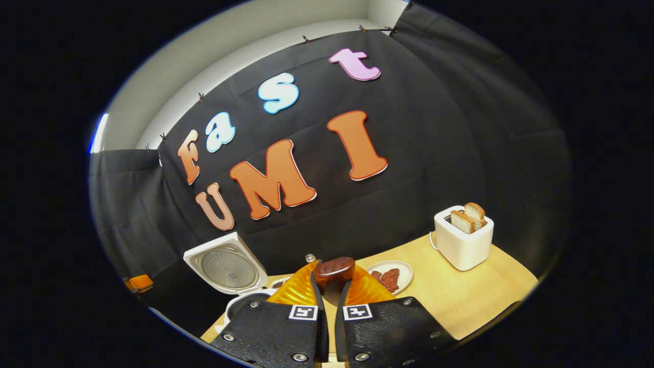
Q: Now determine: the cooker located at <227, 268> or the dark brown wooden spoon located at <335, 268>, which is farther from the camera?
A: the cooker
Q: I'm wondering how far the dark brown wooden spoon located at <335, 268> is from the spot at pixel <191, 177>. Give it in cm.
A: 104.4 centimeters
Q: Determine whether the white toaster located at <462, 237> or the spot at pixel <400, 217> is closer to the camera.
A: the white toaster located at <462, 237>
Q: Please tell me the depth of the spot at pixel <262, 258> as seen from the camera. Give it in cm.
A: 77.5 centimeters
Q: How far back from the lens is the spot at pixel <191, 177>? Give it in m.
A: 0.728 meters
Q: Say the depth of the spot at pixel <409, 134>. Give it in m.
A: 0.548 meters
